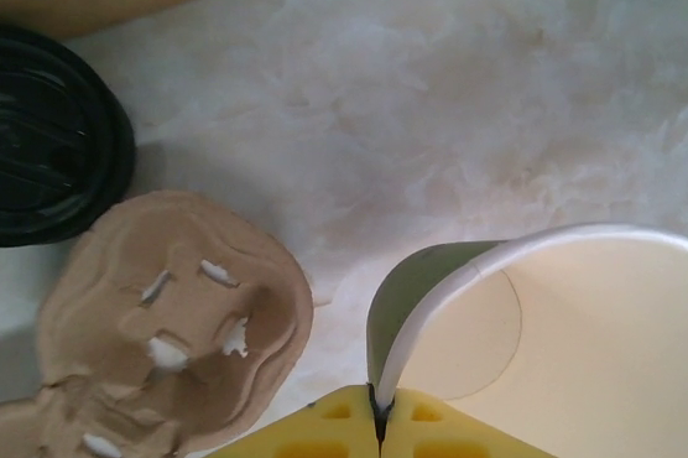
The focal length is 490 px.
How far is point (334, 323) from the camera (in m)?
0.27
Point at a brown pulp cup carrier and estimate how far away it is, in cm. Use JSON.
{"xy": [176, 321], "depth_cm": 25.3}
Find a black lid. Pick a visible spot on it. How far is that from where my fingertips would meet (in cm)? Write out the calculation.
Where the fingertips would meet: at (382, 415), depth ≈ 9.4 cm
Black lid: at (62, 147), depth ≈ 21.9 cm
Forward = object depth − fingertip depth = 21.9 − 9.4 = 12.5 cm
Right of the fingertips ≈ -14.4 cm
Down from the fingertips ≈ -7.5 cm
Distance = √(forward² + right² + down²) = √(12.5² + (-14.4)² + (-7.5)²) = 20.5 cm
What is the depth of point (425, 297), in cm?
8.5
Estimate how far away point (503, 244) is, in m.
0.09
